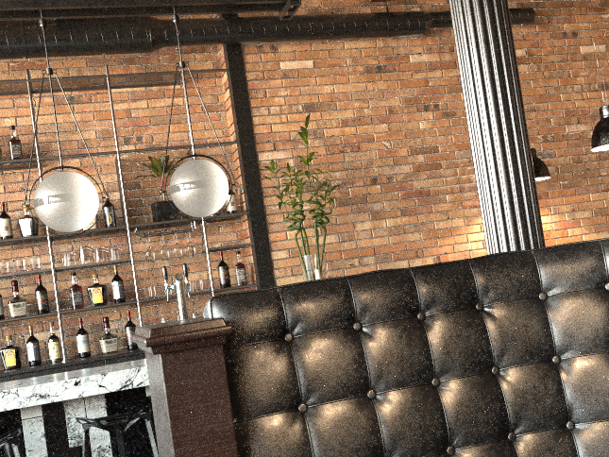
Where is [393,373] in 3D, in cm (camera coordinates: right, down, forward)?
(22, 37, 209)

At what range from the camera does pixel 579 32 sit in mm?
7612

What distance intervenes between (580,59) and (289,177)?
3.01 meters

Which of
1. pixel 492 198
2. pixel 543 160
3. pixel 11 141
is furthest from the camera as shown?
pixel 543 160

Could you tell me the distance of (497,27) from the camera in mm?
2811

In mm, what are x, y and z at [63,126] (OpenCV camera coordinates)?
(-1877, -793, 6742)

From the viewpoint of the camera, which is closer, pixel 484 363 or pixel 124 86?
pixel 484 363

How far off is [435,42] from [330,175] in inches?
66.5

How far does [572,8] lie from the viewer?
764 cm

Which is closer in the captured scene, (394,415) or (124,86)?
(394,415)

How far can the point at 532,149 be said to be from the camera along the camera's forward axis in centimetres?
677

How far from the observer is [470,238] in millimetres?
7108

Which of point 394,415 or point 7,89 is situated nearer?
point 394,415

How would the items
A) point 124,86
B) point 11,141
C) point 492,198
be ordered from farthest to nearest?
point 124,86 → point 11,141 → point 492,198

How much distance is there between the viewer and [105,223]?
6534 mm

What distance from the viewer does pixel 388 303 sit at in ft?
7.04

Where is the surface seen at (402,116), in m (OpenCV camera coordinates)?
(0.83, -0.95, 7.08)

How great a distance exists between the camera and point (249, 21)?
257 inches

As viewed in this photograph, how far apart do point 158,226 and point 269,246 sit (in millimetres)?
913

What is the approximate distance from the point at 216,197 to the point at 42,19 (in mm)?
1372

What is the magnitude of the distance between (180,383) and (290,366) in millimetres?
293

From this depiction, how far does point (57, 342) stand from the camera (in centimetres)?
634

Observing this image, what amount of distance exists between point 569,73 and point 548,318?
5883 millimetres
